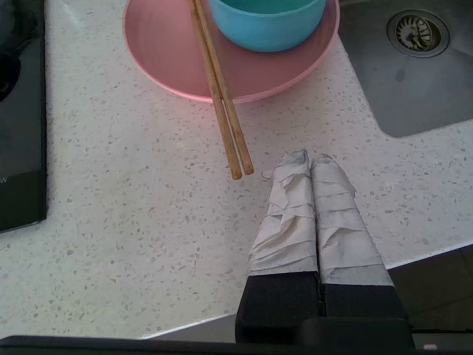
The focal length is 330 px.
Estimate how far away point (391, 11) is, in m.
0.341
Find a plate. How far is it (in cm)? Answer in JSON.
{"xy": [261, 73], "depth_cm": 30.5}
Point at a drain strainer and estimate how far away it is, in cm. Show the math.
Location: (417, 30)
Endpoints: (387, 33), (449, 33)
Size in the image = 449 - 387 = 62 px
Physical size: about 6.2 cm
Depth = focal length * physical size / size in the image = 330 * 6.2 / 62 = 33.0 cm
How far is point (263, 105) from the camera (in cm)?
30.1
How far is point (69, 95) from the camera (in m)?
0.316
